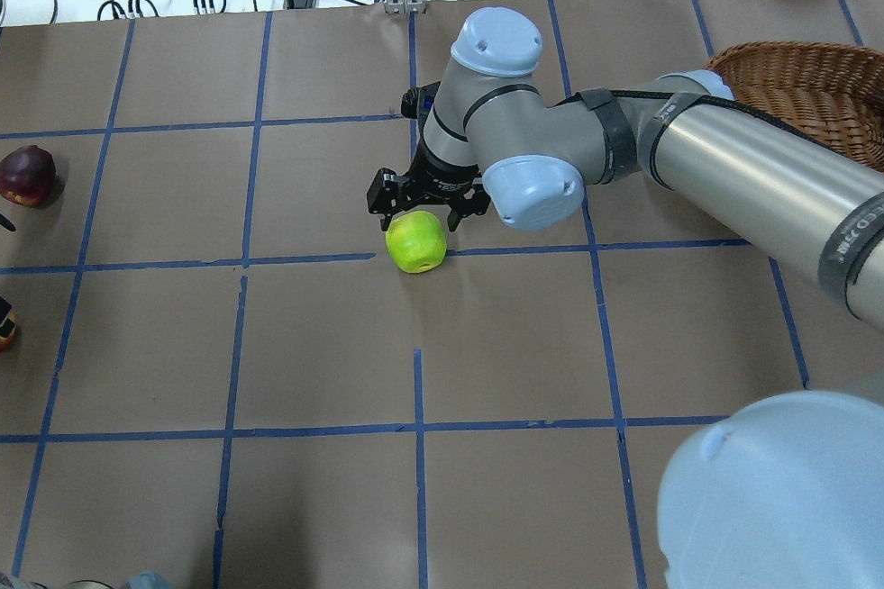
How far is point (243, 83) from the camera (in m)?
1.03
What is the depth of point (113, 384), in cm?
82.8
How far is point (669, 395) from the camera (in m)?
0.78
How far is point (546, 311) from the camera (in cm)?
83.9
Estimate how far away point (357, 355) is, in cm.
82.8
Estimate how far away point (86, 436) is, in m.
0.80
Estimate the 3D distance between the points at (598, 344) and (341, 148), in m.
0.47
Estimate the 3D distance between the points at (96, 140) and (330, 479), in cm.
64.7
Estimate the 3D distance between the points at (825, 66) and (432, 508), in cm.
84.8
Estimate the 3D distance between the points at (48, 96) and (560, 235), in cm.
85.5
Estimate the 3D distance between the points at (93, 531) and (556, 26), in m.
0.99
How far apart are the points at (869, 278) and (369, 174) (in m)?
0.69
